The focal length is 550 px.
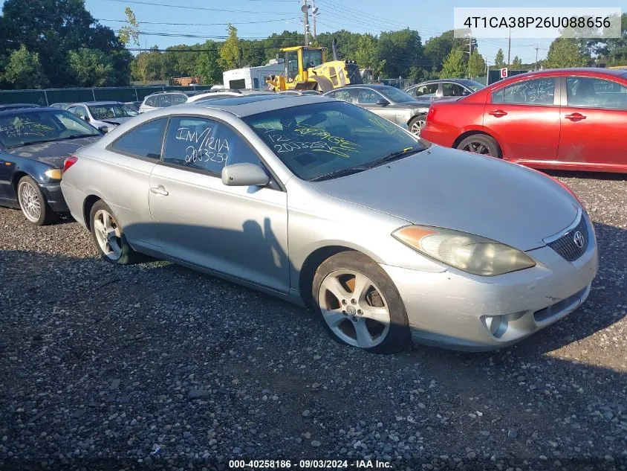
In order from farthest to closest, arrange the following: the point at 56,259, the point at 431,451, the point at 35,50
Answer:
1. the point at 35,50
2. the point at 56,259
3. the point at 431,451

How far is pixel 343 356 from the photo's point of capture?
11.5 ft

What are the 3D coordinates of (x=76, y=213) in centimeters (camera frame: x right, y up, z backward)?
(-250, 24, -580)

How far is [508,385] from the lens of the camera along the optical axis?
10.1ft

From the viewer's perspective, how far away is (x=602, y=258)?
4.64 meters

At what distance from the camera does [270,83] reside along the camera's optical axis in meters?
25.4

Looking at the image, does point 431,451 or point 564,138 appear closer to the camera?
point 431,451

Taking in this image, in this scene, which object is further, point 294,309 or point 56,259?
point 56,259

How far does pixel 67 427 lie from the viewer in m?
3.05

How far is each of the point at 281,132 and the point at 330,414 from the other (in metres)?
2.16

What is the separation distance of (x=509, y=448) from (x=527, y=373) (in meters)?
0.67

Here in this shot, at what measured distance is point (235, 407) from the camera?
3106 millimetres

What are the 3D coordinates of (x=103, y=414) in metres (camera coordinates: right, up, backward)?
(-1.20, -1.02, -3.14)

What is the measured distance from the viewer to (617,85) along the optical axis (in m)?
6.90

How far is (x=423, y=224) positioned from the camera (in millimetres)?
3195

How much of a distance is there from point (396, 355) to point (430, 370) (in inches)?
10.0

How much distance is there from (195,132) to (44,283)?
2.18m

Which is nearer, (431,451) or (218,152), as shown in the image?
(431,451)

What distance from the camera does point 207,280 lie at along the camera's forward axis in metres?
4.95

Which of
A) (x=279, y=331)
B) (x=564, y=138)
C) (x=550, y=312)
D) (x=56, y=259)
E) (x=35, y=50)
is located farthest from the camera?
(x=35, y=50)

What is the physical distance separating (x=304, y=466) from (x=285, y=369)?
88 cm

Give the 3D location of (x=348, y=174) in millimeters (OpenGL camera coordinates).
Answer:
(243, 428, -3853)

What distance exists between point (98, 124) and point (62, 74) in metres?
41.6
